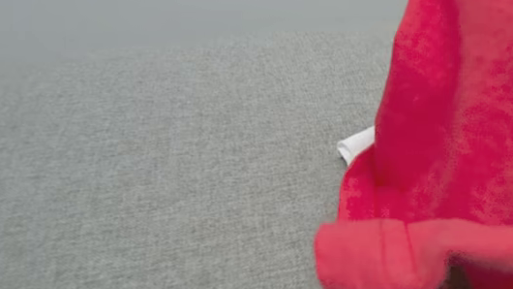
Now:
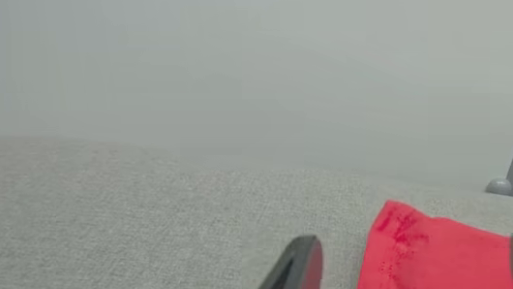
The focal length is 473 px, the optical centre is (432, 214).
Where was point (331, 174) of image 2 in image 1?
[175, 41]
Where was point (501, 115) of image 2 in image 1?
out of view
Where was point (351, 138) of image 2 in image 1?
[224, 1]
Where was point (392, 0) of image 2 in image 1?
out of view
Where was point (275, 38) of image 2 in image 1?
out of view
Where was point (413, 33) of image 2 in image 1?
out of view
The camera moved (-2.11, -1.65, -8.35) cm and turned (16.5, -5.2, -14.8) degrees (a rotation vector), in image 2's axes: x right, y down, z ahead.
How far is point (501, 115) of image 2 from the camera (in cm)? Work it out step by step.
Match in image 1: out of view, so can't triangulate
Depth ≈ 69.6 cm
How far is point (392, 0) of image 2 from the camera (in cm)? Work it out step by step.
Match in image 1: out of view, so can't triangulate
Depth ≈ 60.8 cm
